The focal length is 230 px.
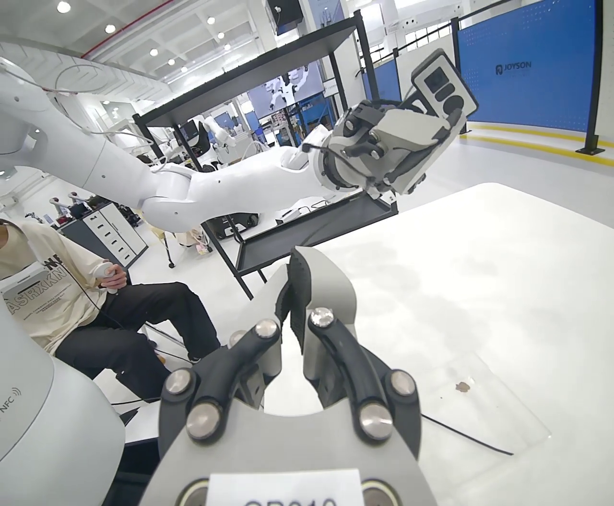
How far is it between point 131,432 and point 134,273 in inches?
82.68

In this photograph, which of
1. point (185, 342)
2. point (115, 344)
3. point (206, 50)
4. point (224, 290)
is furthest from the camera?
point (206, 50)

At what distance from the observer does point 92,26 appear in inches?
105.58

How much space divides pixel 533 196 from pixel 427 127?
0.499 m

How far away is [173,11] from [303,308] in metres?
4.831

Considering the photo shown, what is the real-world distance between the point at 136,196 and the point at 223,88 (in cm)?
56.2

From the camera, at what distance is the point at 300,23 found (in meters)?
2.422

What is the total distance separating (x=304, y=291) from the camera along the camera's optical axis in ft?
0.321

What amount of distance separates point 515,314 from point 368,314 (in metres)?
0.191

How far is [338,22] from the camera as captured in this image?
0.647 m

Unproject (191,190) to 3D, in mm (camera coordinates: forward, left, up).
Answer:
(413, 193, 112)

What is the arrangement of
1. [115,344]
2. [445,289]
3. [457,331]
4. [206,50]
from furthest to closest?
[206,50], [115,344], [445,289], [457,331]

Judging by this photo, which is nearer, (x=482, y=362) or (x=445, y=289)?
(x=482, y=362)

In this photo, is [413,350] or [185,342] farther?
[185,342]

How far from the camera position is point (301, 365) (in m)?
0.340

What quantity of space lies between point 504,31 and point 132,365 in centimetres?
284.5

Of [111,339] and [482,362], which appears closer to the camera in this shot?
[482,362]

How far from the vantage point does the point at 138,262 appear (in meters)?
2.523

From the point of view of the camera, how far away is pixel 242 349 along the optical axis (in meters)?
0.075

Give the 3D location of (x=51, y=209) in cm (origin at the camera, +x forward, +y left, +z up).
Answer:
(280.2, 315.3, 57.6)

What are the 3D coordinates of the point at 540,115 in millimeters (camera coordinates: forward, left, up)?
(1529, -1789, 1030)

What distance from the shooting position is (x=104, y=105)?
349.4 cm

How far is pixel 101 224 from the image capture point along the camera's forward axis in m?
2.417
